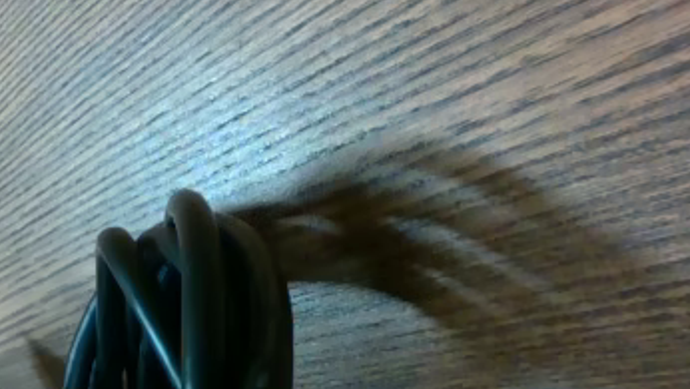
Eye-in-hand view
* **depth of the spot at pixel [166, 354]:** 0.08 metres
* **estimated depth of the spot at pixel [28, 72]:** 0.16 metres
* **shallower of the spot at pixel [385, 22] and the spot at pixel [74, 266]:** the spot at pixel [385, 22]
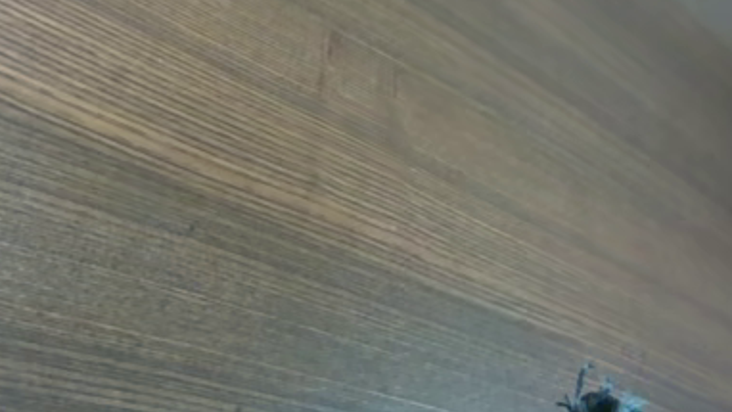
* **depth of the spot at pixel [583, 286]:** 0.31 metres
* **estimated depth of the spot at pixel [96, 238]:** 0.16 metres
* **shallower of the spot at pixel [135, 257] and the spot at pixel [395, 244]:** the spot at pixel [135, 257]
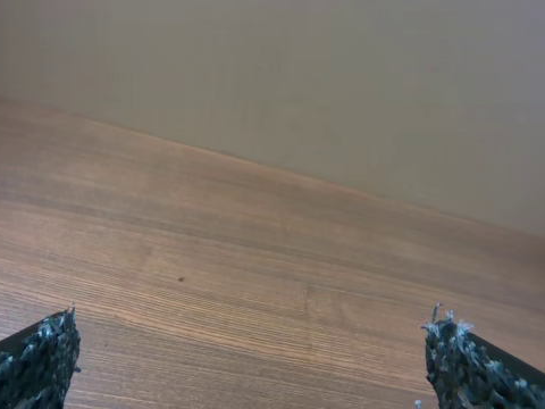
* **depth of the spot at pixel [265, 16]:** 0.52 metres
* **estimated depth of the spot at pixel [536, 157]:** 0.62 metres
* **shallower of the spot at pixel [358, 27] and the spot at pixel [16, 273]:** the spot at pixel [16, 273]
